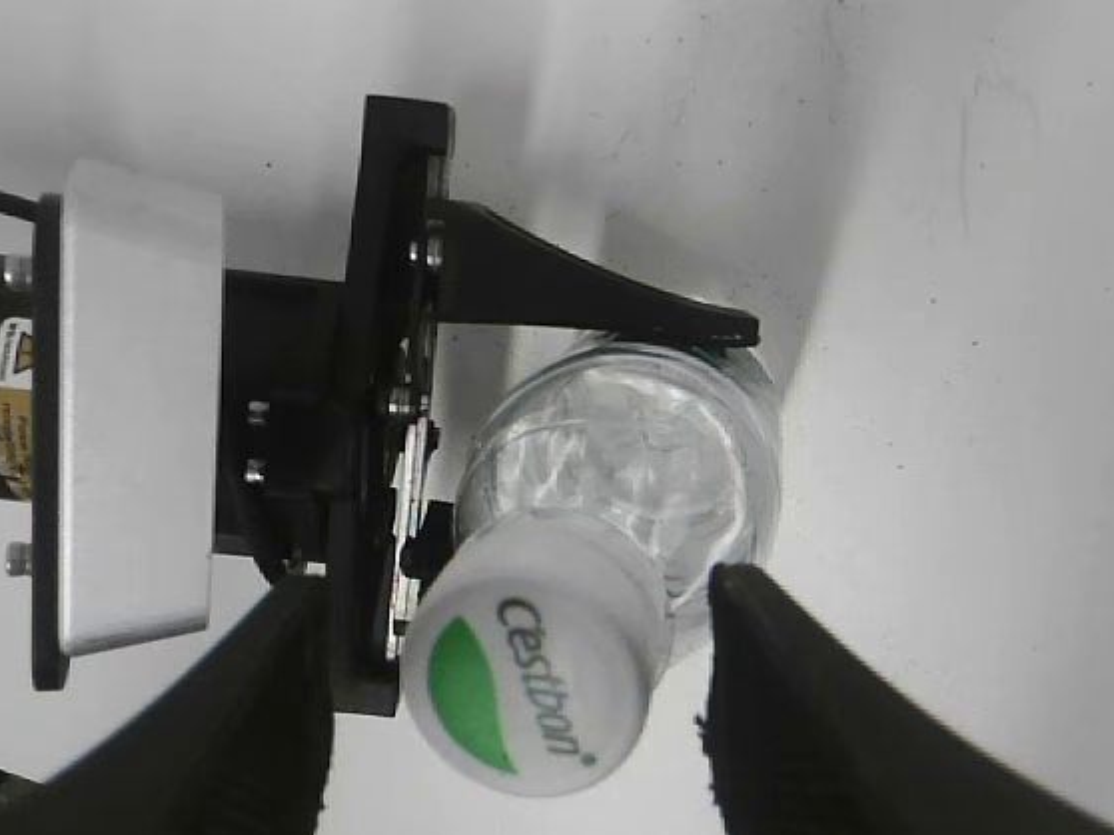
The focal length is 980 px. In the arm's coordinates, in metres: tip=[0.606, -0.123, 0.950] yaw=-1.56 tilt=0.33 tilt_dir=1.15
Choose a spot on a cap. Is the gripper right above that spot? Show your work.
Cap: pixel (530, 682)
Spot straight below the gripper: (520, 647)
Gap right in the image ≈ 0.003 m
Gap up in the image ≈ -0.001 m
Image right, in the arm's axes = (cos(yaw), sin(yaw)) = (cos(-1.56), sin(-1.56)) = (0.011, -1.000)
Image up, in the arm's axes = (-sin(yaw), cos(yaw)) = (1.000, 0.011)
Move = gap right × image right + gap up × image up = 0.003 × (0.011, -1.000) + (-0.001) × (1.000, 0.011) = (-0.001, -0.003) m
New position = tip + move = (0.606, -0.123) + (-0.001, -0.003) = (0.605, -0.126) m
Length of the move = √((-0.001)² + (-0.003)²) = 0.003 m
Lined up (within 0.02 m)? 0.003 < 0.02, so yes
